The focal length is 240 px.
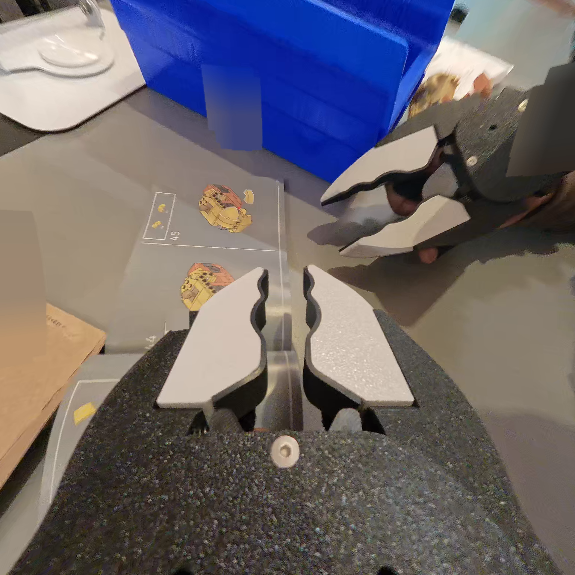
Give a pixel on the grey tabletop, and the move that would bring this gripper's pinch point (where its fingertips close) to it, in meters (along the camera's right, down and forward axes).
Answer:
[466, 342], offset (0.163, 0.059, 0.075)

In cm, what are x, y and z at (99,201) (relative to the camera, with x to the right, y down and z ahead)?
(-17.0, -7.8, 21.8)

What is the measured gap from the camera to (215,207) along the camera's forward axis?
232mm

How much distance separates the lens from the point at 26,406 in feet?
0.490

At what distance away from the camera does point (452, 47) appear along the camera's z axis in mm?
458

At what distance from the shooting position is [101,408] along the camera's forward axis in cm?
6.2

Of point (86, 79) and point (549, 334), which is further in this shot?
point (86, 79)

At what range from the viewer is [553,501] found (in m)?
0.176

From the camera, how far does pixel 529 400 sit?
0.673 ft

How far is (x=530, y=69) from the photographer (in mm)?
664

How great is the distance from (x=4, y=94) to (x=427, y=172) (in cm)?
41.8

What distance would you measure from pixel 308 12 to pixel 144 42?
188 mm

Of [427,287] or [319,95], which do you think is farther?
[427,287]

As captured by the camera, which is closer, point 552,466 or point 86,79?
point 552,466

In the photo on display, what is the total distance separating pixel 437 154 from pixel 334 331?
0.615 feet

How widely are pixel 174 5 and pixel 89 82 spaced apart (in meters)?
0.149

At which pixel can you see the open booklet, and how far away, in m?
[217,249], 0.210 m

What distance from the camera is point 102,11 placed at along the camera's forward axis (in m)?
0.335

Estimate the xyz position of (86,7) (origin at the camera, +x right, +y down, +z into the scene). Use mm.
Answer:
(-247, -342, 296)
